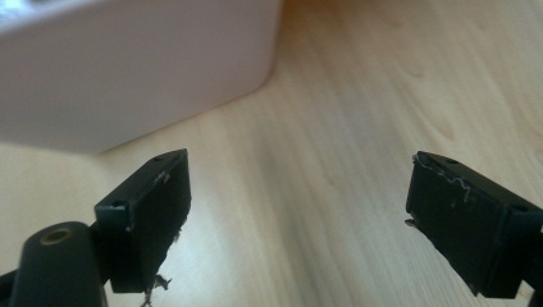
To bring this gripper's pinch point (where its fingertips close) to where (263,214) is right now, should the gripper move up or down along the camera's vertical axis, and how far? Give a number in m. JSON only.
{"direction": "down", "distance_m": 0.035}

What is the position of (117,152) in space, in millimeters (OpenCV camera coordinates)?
(-104, 0, 188)

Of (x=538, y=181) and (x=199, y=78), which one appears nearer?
(x=199, y=78)

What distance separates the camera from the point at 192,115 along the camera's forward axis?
18.9 cm

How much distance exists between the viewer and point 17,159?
0.604 ft

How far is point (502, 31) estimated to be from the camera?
213 mm

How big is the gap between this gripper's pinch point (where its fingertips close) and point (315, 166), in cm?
8.4

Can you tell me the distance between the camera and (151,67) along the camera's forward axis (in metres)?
0.12

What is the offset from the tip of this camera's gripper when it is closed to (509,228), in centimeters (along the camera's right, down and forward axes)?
(4.4, 1.0, -5.1)

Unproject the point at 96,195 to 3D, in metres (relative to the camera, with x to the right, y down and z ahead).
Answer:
(-0.116, 0.028, 0.184)

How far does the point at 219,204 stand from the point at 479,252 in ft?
0.48

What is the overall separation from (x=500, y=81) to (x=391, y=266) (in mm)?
161

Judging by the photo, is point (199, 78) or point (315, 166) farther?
point (315, 166)

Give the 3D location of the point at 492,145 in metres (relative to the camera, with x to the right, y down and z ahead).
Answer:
(0.161, -0.006, 0.201)

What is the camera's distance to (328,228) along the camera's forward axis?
0.617 feet

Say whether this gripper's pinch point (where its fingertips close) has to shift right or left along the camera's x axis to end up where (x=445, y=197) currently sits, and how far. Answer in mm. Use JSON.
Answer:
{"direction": "right", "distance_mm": 41}

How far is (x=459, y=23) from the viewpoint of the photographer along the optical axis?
21.2cm

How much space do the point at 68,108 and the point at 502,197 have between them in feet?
0.52

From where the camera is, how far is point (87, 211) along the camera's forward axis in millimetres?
182

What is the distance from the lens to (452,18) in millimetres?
213

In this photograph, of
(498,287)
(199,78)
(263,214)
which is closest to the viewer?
(498,287)

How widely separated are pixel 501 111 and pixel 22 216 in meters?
0.34

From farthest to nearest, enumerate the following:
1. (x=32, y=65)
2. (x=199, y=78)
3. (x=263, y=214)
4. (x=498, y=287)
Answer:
1. (x=263, y=214)
2. (x=199, y=78)
3. (x=32, y=65)
4. (x=498, y=287)

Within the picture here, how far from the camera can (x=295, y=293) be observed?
18.2 centimetres

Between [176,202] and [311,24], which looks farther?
[311,24]

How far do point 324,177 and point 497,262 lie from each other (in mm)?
129

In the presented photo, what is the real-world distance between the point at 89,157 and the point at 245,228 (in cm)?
11.6
